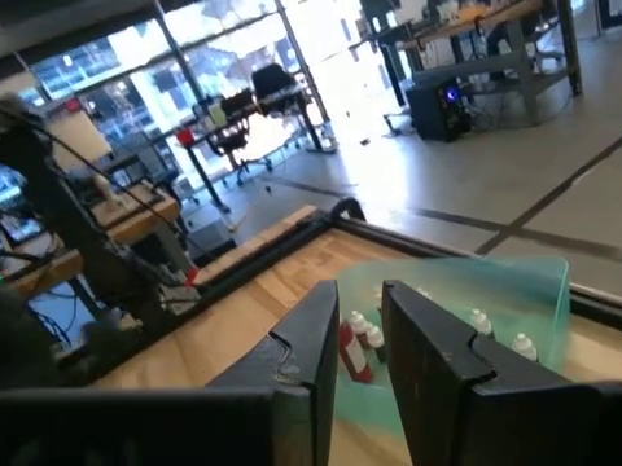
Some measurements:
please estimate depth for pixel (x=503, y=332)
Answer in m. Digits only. 0.43
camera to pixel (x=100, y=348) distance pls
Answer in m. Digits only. 0.70
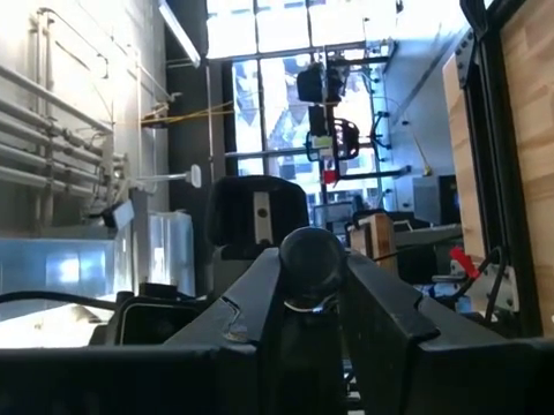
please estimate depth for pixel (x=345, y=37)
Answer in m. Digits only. 3.59
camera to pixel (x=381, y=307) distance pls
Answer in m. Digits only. 0.07
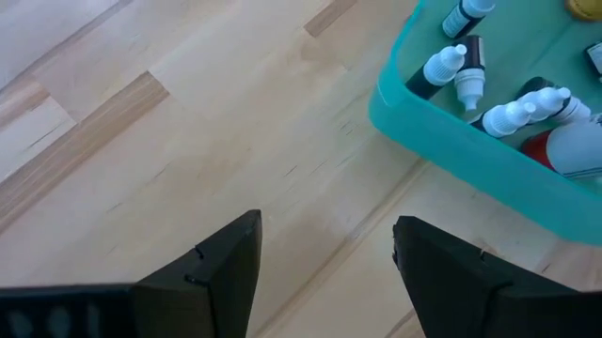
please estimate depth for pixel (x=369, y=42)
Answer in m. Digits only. 0.21
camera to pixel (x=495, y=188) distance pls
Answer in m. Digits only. 0.18
